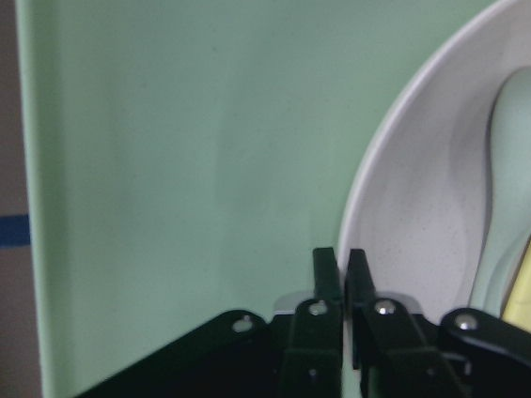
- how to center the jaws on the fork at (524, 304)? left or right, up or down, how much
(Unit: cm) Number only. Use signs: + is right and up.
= 8.6, -3.0
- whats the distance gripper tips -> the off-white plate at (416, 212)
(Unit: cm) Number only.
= 4.0
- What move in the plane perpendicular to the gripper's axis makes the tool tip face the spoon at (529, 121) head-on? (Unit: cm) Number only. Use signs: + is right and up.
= 6.8, 5.5
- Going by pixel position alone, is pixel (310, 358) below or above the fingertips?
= Below.
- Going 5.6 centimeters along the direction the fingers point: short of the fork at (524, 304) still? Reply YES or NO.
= NO.
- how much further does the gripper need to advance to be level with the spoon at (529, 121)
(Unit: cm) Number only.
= 1.2
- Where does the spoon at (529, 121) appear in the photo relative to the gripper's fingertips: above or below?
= Above.
